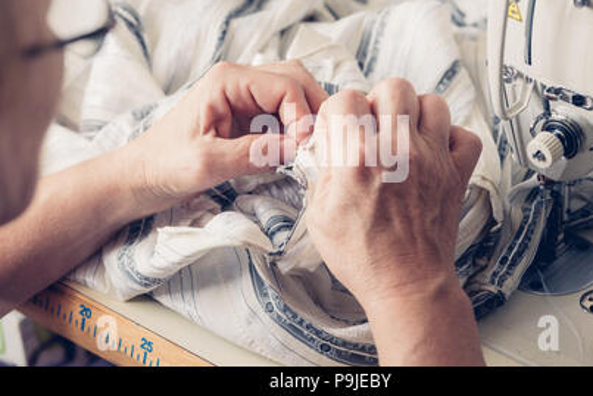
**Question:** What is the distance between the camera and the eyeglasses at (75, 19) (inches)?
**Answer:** About 24.3 in from the camera.

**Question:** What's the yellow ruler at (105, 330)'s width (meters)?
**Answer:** I'd estimate 0.028 m.

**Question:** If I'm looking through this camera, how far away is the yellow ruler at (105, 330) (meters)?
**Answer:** I'd estimate 0.669 m.

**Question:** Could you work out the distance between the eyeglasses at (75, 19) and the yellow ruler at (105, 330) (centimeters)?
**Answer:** It comes to 19.2 cm.

